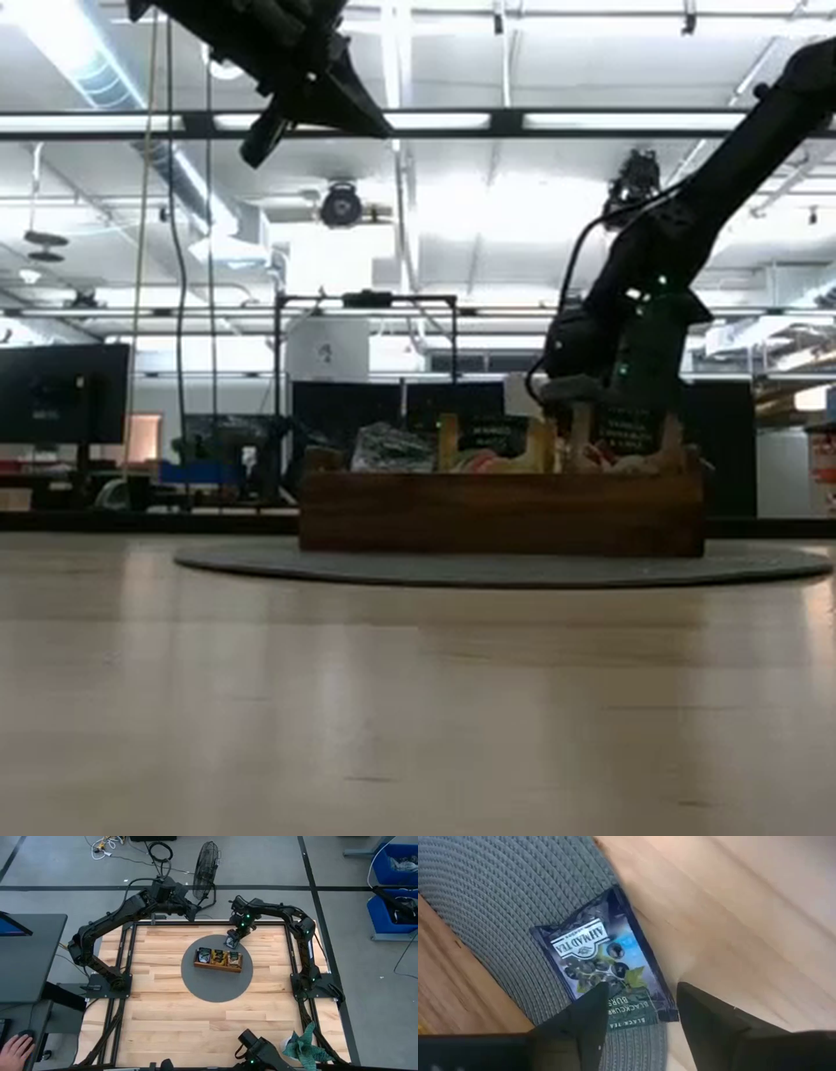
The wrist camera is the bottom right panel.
Where do I need to move, side to side and up and down, to be pointing at the blue tea sachet at (602, 960)? Reply in plain English. Answer: In the plane at right angles to the fingers, the tool must move to align with the blue tea sachet at (602, 960) by 22 millimetres left and 15 millimetres up.
Along the approach direction, how far is the blue tea sachet at (602, 960) past the fingertips? Reply in plain English. Answer: The remaining forward travel before the fingers are even with the blue tea sachet at (602, 960) is 5 millimetres.
